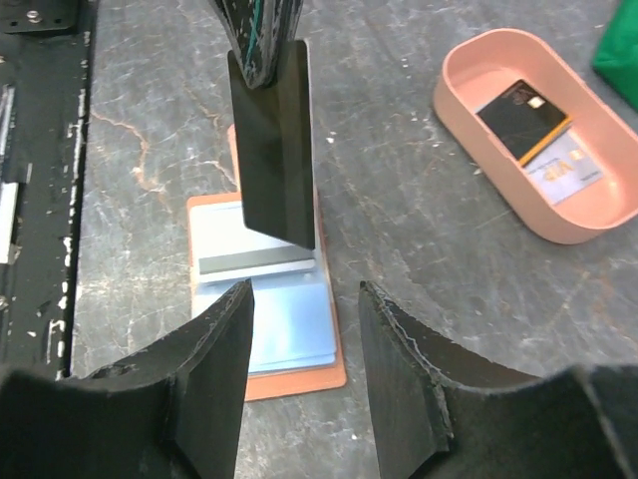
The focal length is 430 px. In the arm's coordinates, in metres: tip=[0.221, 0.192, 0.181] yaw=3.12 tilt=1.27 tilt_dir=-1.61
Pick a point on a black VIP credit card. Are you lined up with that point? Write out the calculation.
Black VIP credit card: at (272, 117)
Spot straight below the gripper: (295, 351)
Gap right in the image ≈ -0.015 m
Gap up in the image ≈ 0.078 m
Image right, in the arm's axes = (cos(yaw), sin(yaw)) = (cos(3.12), sin(3.12)) = (-1.000, 0.022)
Image up, in the arm's axes = (-sin(yaw), cos(yaw)) = (-0.022, -1.000)
Move = gap right · image right + gap up · image up = -0.015 · (-1.000, 0.022) + 0.078 · (-0.022, -1.000) = (0.013, -0.078) m
Target = tip + move = (0.221, 0.192) + (0.013, -0.078) = (0.234, 0.114) m
Distance to move = √(0.013² + (-0.078)²) = 0.079 m
Lined up (within 0.02 m)? 0.079 ≥ 0.02, so no
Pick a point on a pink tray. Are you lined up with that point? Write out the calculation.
Pink tray: at (503, 55)
Spot straight below the gripper: (295, 351)
Gap right in the image ≈ 0.185 m
Gap up in the image ≈ 0.259 m
Image right, in the arm's axes = (cos(yaw), sin(yaw)) = (cos(3.12), sin(3.12)) = (-1.000, 0.022)
Image up, in the arm's axes = (-sin(yaw), cos(yaw)) = (-0.022, -1.000)
Move = gap right · image right + gap up · image up = 0.185 · (-1.000, 0.022) + 0.259 · (-0.022, -1.000) = (-0.191, -0.255) m
Target = tip + move = (0.221, 0.192) + (-0.191, -0.255) = (0.030, -0.063) m
Distance to move = √((-0.191)² + (-0.255)²) = 0.319 m
Lined up (within 0.02 m)? 0.319 ≥ 0.02, so no
